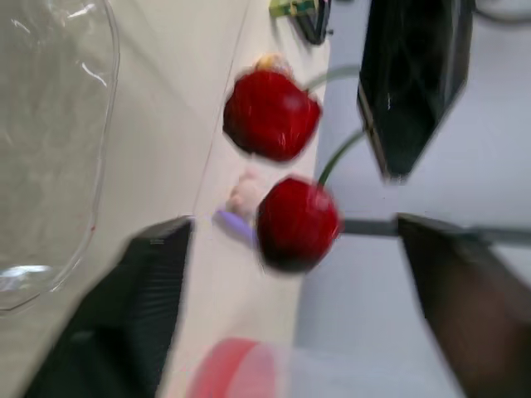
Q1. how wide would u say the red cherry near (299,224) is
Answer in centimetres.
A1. 2.2cm

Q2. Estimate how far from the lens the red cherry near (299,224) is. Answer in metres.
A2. 0.084m

